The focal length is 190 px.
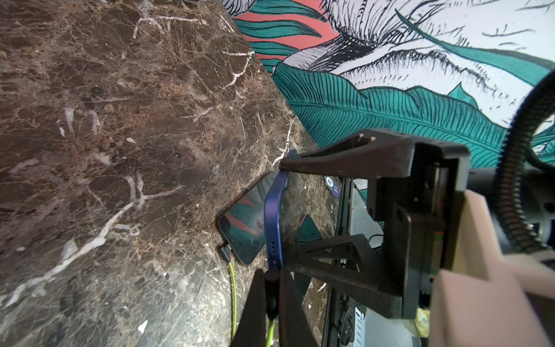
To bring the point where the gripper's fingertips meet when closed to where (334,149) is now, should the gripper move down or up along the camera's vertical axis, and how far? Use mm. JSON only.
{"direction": "up", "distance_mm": 64}

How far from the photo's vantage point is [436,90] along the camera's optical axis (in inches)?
17.18

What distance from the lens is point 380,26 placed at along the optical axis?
1.354ft

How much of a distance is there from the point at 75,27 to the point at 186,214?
8.62 inches

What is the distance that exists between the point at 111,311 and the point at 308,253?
0.16m

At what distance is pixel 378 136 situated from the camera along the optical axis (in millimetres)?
131

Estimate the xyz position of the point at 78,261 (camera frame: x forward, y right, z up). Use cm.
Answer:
(15.1, -15.1, -6.9)

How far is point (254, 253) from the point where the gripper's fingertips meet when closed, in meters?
0.18

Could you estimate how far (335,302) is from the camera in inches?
13.92

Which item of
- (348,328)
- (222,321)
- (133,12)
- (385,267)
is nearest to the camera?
(385,267)

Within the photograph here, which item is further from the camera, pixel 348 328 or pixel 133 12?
pixel 348 328

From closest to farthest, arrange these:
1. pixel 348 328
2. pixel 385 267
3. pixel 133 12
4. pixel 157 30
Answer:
1. pixel 385 267
2. pixel 133 12
3. pixel 157 30
4. pixel 348 328

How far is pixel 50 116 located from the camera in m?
0.17

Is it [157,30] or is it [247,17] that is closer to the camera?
[157,30]

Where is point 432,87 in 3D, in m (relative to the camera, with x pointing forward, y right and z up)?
(0.436, 0.357, 0.169)

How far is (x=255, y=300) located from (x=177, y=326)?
166mm

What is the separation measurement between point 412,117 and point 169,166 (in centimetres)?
54.5

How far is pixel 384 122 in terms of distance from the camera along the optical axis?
0.51 m

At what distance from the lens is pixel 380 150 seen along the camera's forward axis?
0.351 feet

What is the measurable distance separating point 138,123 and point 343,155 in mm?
222

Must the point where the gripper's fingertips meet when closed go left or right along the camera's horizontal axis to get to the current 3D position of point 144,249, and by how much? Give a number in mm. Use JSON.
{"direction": "left", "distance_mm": 121}

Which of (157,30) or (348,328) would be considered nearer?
(157,30)

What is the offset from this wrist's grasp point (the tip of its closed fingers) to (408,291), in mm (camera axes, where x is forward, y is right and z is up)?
(26, 84, -22)

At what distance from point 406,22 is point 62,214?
590 millimetres

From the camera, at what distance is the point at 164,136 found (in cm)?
23.5

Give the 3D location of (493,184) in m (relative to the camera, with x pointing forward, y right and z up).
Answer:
(0.116, 0.132, -0.009)

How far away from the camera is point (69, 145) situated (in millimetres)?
170
